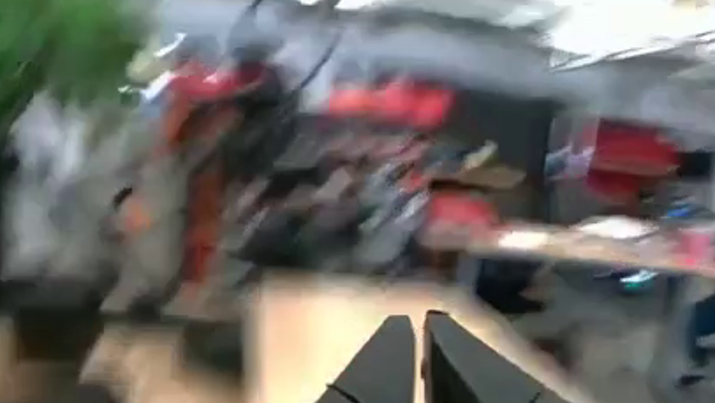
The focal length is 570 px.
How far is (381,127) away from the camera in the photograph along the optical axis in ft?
7.570

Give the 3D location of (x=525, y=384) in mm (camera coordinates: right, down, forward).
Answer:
(22, 24, 72)

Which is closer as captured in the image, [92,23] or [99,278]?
[92,23]

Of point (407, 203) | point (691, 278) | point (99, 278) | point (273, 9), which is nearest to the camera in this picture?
point (99, 278)

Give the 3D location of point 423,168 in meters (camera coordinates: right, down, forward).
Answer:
(0.269, -0.133, 2.325)

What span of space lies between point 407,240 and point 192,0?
242.7cm

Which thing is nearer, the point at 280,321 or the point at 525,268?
the point at 280,321

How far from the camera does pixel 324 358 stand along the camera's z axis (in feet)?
1.243

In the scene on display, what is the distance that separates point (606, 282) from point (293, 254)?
9.436 ft

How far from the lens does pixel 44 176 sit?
0.691 meters

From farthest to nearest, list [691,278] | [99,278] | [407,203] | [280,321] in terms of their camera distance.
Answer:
[691,278], [407,203], [99,278], [280,321]

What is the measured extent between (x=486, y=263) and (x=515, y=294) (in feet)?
0.775

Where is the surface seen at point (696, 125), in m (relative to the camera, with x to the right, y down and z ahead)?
(2.438, -0.541, 4.089)

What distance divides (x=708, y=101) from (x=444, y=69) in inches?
74.60

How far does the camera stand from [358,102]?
7.533 ft

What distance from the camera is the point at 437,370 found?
3.37 inches

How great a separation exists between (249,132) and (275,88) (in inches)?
2.64

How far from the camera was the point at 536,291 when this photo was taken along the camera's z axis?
3.085 m

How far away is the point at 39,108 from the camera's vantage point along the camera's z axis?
522 millimetres

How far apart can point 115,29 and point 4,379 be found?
1.191ft

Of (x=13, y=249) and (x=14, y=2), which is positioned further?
(x=13, y=249)

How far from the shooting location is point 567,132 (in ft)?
13.589

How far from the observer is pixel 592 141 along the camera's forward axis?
4144 millimetres
